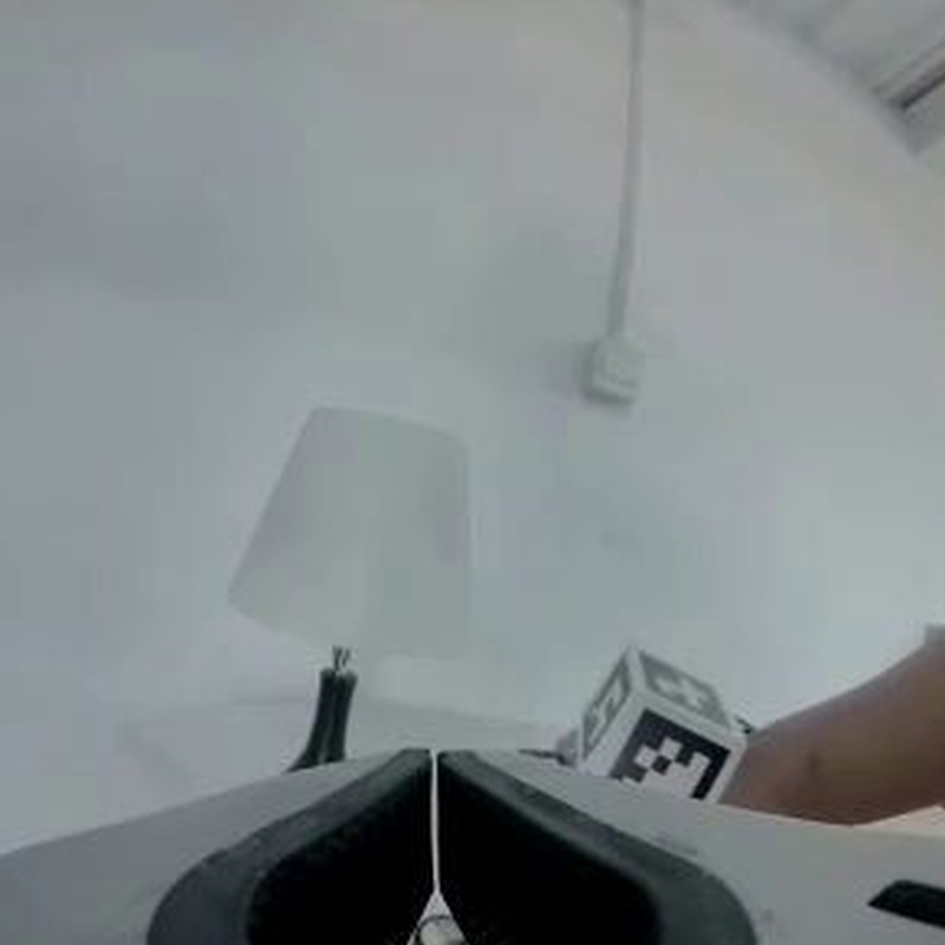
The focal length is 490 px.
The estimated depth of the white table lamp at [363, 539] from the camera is 13.5 in.
